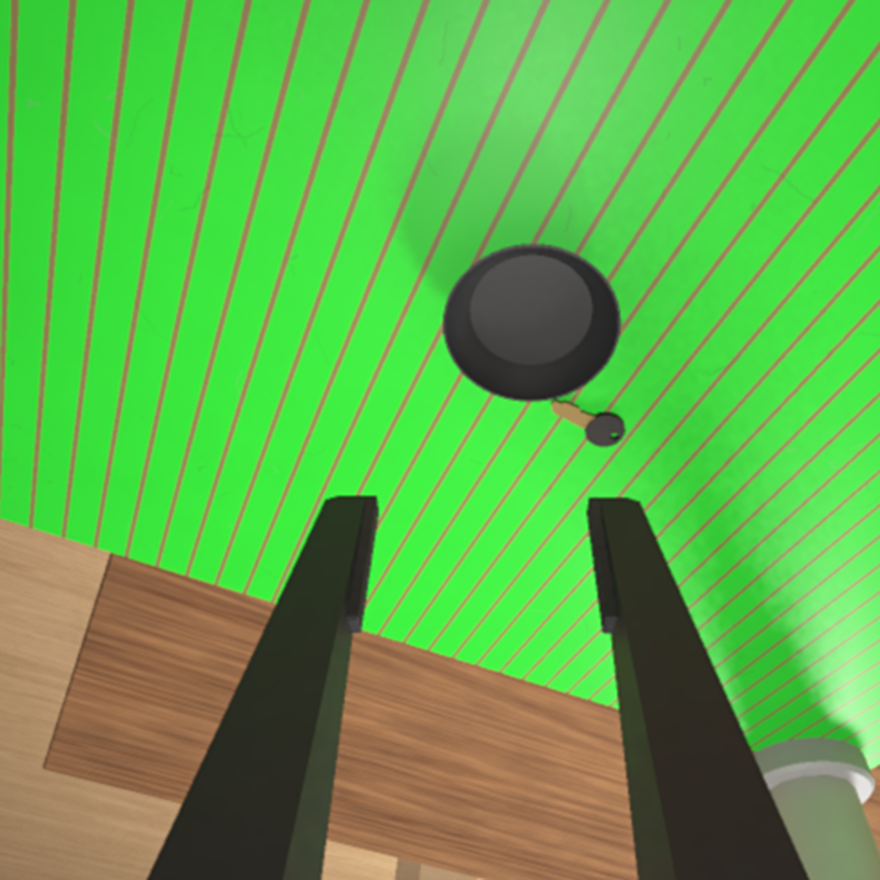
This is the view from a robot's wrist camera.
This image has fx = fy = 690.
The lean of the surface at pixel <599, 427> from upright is 89°.
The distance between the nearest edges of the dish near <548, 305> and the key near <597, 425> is 17 mm.
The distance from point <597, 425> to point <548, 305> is 66 mm.
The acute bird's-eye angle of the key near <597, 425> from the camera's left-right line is 38°.
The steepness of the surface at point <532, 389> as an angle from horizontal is 60°.
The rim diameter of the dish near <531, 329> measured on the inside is 67 mm.
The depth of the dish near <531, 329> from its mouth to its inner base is 14 mm.
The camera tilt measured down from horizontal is 51°.
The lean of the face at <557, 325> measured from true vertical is 90°.
